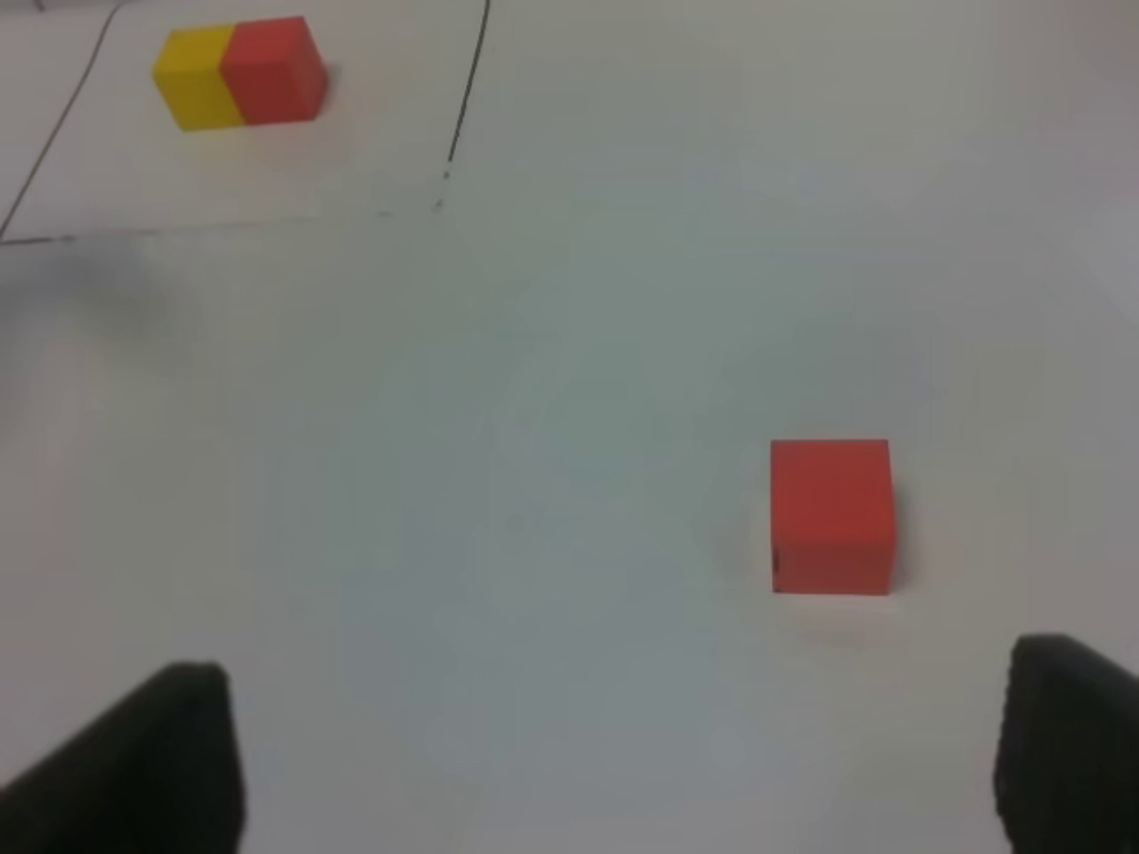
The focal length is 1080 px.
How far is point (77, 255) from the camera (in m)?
0.540
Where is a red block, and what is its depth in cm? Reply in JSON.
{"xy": [832, 488], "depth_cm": 35.9}
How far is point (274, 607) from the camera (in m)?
0.399
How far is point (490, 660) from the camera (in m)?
0.374
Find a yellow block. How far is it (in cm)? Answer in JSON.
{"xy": [187, 70], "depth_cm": 56.0}
